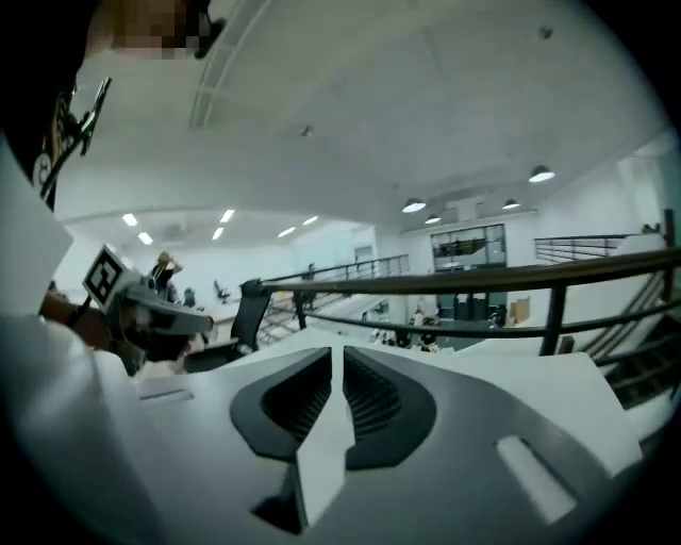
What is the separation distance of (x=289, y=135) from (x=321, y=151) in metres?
0.771

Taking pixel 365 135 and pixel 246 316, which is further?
pixel 365 135

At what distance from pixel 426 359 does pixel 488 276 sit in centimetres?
36.9

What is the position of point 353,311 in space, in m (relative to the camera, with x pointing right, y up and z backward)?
(0.328, -1.014, -3.901)

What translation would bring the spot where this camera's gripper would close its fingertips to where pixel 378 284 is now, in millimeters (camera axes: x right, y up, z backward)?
(178, -12, -610)

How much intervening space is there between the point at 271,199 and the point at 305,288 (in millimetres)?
2417

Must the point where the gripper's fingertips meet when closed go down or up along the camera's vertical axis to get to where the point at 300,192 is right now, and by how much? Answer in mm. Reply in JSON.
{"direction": "up", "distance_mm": 1665}

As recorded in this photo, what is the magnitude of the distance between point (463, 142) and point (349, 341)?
471.8 centimetres

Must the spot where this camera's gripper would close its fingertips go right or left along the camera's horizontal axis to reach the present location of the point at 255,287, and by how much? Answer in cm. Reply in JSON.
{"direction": "left", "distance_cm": 78.8}

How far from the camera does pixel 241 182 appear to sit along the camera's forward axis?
88.60 inches

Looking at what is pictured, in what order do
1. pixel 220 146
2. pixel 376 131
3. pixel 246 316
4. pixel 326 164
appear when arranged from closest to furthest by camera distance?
1. pixel 246 316
2. pixel 220 146
3. pixel 376 131
4. pixel 326 164

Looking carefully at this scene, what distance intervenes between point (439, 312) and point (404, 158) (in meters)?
7.032

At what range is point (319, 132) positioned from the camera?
2.369 metres

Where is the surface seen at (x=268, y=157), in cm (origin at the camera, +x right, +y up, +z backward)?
(-128.7, 203.4, -239.3)

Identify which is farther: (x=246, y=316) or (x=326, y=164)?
(x=326, y=164)

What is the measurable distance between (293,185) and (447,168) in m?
4.182

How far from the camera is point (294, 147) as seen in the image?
259.9 cm

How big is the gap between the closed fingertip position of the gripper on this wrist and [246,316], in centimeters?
158.4

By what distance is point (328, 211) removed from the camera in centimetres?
369.0

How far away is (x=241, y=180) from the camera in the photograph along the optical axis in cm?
224.2

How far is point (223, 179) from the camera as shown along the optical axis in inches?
80.59

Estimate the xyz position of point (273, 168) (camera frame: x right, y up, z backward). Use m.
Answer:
(-1.220, 1.868, -2.543)

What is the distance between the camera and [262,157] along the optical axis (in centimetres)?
232.1

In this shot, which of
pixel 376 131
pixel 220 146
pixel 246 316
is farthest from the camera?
pixel 376 131

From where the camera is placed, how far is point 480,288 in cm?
46.1

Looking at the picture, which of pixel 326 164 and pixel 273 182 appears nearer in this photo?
pixel 273 182

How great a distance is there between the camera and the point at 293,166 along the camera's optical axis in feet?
9.043
